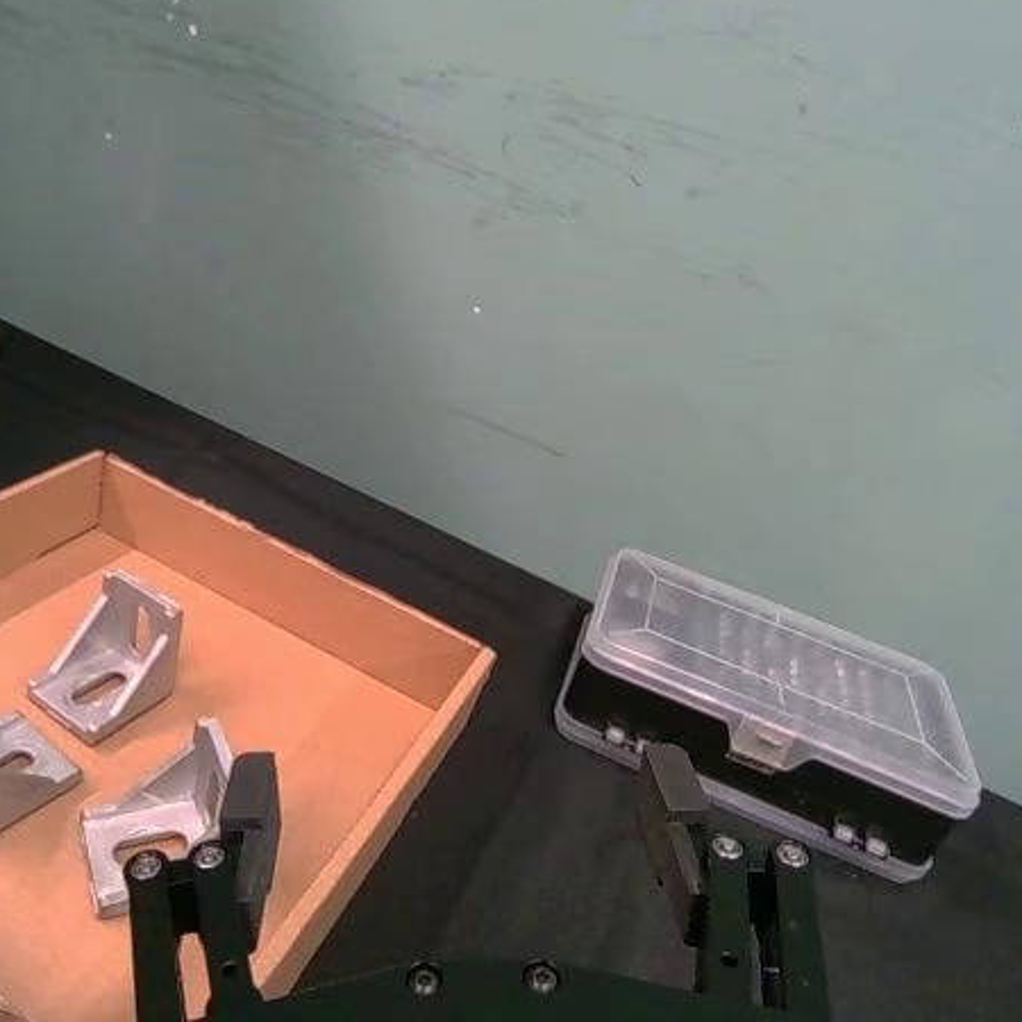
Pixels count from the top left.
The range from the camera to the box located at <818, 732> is 14 inches.
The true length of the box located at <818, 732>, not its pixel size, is 6 inches.
